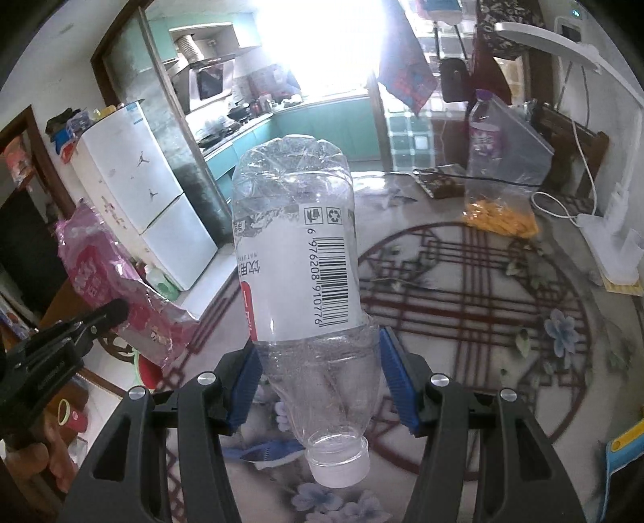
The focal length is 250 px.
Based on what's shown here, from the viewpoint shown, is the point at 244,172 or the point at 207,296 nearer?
the point at 244,172

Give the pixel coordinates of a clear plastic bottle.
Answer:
(298, 257)

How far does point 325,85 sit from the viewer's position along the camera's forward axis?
2.273m

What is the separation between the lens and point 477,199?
0.385 m

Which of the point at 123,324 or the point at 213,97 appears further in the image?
the point at 213,97

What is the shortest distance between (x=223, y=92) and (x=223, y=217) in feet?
5.432

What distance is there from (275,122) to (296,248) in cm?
294.7

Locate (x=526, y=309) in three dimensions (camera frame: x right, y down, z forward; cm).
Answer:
(29.8, 5.7, 26.6)

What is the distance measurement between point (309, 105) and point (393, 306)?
2.583 metres

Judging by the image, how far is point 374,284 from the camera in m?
0.380

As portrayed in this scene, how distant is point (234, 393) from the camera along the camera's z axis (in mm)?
72

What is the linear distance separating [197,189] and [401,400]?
6.738 ft

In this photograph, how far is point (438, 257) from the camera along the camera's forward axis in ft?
1.252

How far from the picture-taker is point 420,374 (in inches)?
3.09

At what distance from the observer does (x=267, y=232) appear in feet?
0.298

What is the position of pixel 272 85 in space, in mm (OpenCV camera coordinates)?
(-656, -2418, 2499)

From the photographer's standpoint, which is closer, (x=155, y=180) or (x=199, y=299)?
(x=155, y=180)

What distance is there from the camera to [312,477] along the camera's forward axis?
0.677 ft
